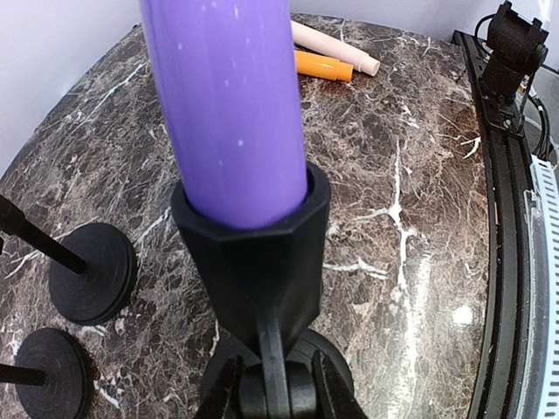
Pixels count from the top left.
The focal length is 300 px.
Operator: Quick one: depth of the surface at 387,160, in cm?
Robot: 31.4cm.
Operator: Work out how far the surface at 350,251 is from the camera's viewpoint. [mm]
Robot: 267mm.
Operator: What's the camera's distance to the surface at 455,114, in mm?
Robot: 346mm.
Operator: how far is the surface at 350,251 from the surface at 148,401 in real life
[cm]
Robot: 22.9cm.
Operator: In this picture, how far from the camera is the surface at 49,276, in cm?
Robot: 25.9cm.
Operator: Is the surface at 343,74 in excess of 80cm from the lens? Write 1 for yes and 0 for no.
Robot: 0
